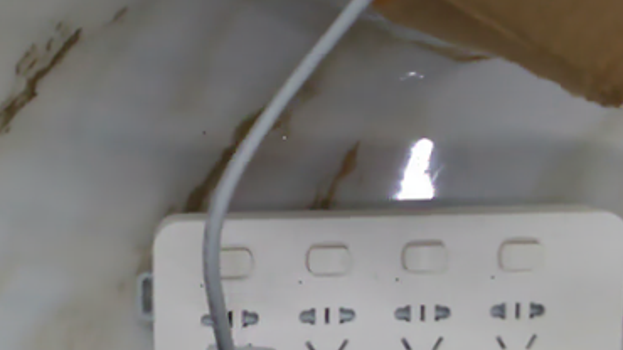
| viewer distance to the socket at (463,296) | 34 centimeters |
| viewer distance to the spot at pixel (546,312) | 35 centimeters |
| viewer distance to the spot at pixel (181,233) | 32 centimeters |
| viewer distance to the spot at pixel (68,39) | 33 centimeters |
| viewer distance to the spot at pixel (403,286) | 34 centimeters |
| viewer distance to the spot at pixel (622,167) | 38 centimeters |
